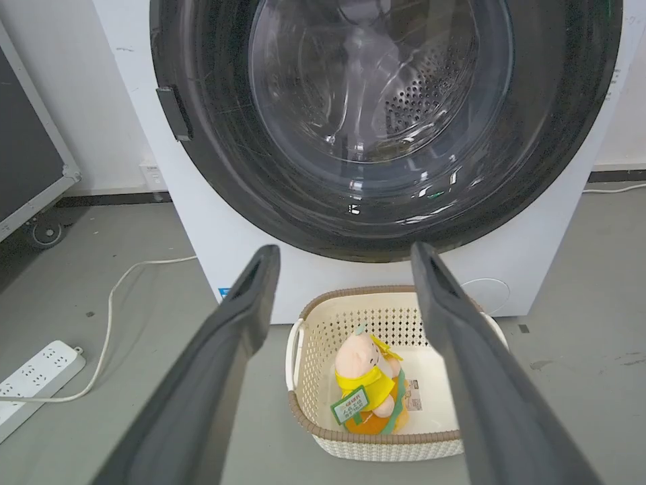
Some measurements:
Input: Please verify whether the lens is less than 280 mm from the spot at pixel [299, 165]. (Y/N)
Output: N
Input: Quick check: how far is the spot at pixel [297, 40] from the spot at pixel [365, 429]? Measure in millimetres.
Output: 532 mm
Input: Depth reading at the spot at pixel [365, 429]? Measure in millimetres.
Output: 477 mm
